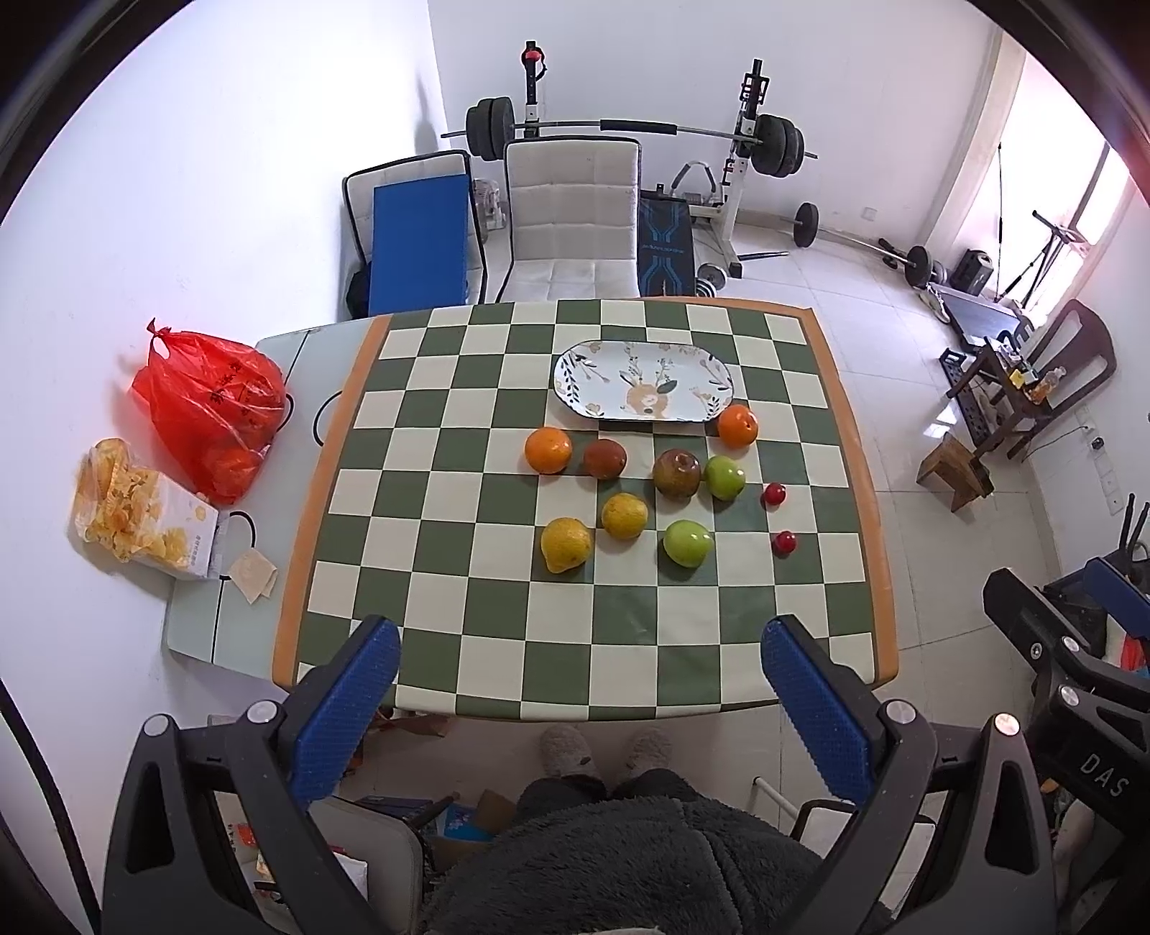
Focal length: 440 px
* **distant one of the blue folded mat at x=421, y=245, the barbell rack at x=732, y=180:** the barbell rack
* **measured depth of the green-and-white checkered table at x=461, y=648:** 49.9 cm
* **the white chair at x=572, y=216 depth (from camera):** 116.0 cm
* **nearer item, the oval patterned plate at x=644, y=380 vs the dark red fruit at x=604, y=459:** the dark red fruit
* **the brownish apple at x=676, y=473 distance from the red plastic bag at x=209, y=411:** 70.1 cm
